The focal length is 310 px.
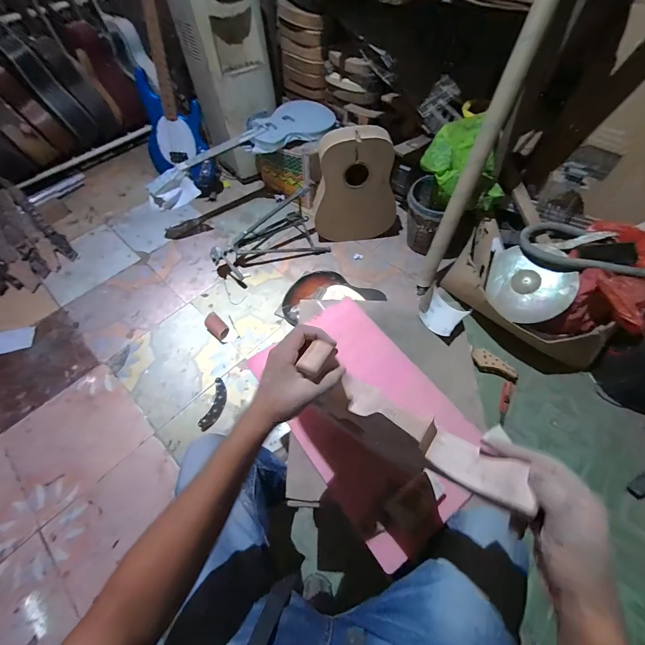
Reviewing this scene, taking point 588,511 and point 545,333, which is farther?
point 545,333

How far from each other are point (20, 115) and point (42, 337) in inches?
47.68

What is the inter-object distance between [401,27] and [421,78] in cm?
19.4

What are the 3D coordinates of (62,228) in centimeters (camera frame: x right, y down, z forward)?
(-136.3, -49.1, 163.6)

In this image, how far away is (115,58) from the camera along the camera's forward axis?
180.4 centimetres

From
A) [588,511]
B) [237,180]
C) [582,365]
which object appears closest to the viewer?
[588,511]

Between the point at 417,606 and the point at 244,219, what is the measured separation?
5.487 feet

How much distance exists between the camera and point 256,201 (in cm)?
175.9

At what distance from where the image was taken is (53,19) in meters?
1.53

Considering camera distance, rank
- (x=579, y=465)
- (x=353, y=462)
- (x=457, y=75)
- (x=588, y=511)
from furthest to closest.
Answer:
(x=457, y=75) → (x=579, y=465) → (x=353, y=462) → (x=588, y=511)

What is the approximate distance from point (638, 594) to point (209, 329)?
1623 mm

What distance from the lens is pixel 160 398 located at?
1.17 meters

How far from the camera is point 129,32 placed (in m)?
1.77

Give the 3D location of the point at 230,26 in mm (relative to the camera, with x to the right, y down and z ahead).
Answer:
(-391, -1257, 1324)

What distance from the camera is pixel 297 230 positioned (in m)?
1.57

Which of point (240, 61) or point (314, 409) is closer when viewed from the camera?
point (314, 409)

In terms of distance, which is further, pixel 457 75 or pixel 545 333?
pixel 457 75

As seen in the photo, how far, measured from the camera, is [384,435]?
639 mm

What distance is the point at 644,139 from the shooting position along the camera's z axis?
112.2cm

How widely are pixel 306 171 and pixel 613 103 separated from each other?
1201 millimetres

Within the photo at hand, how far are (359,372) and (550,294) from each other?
2.594 ft

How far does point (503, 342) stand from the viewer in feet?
4.16

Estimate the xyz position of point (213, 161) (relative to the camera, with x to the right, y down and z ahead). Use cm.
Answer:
(-55.2, -81.1, 157.5)
